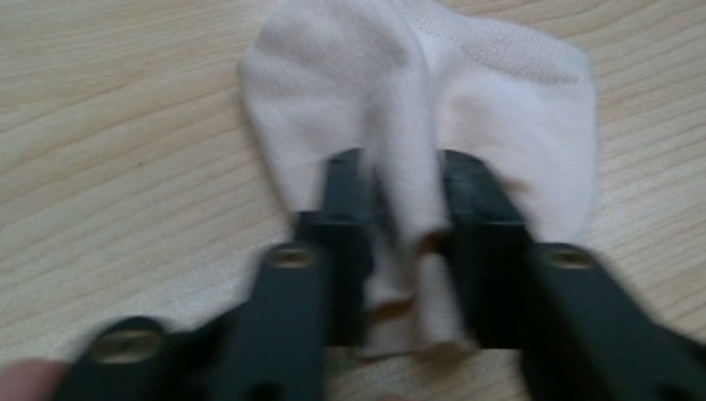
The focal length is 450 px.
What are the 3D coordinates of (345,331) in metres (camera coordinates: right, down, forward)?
(-0.001, 0.022, 0.079)

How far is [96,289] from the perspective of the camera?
0.339 ft

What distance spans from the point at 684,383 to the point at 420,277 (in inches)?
1.73

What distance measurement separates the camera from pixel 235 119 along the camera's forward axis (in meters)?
0.122

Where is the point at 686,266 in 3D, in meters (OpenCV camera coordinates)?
(0.083, 0.017, 0.111)

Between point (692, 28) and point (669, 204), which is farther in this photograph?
point (692, 28)

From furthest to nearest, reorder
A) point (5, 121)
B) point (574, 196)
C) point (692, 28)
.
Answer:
point (692, 28) → point (5, 121) → point (574, 196)

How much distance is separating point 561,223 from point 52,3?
0.168m

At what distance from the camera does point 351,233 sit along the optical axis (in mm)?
77

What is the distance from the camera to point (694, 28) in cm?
15.4

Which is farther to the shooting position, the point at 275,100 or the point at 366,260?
the point at 275,100

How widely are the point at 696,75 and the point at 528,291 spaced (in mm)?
122

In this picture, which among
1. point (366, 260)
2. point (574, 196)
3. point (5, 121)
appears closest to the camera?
point (366, 260)

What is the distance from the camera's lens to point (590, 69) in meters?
0.141

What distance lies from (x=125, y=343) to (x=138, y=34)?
0.113 meters

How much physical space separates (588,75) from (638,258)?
0.055m

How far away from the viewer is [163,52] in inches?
5.43

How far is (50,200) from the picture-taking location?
11.3 centimetres

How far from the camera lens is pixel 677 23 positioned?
15.4 cm

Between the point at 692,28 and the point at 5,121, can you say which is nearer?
the point at 5,121

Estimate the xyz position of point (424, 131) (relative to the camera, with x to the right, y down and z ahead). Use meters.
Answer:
(0.016, -0.015, 0.098)

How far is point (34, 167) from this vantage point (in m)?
0.117

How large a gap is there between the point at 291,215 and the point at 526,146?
59 millimetres
